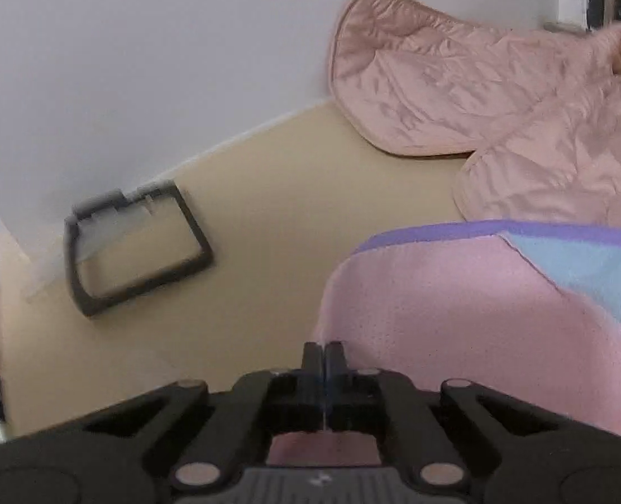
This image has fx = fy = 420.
If I drew a straight line from the crumpled salmon-pink quilted jacket at x=574, y=118 to the point at x=154, y=87, how long would it be? (Unit: meters) Tell me briefly.
Somewhere around 0.326 meters.
Now find how far the point at x=172, y=2 is from the point at x=14, y=168. (Unit: meters) Tell me briefly.
Just about 0.172 meters.
If I drew a straight line from the point at x=184, y=66 to the point at x=392, y=412, how long would it be? (Unit: meters) Answer in a sentence.
It comes to 0.306 meters.
Which object lies further away from the lens, the point at x=14, y=168 or the point at x=184, y=66? Answer in a sentence.
The point at x=184, y=66 is deeper.
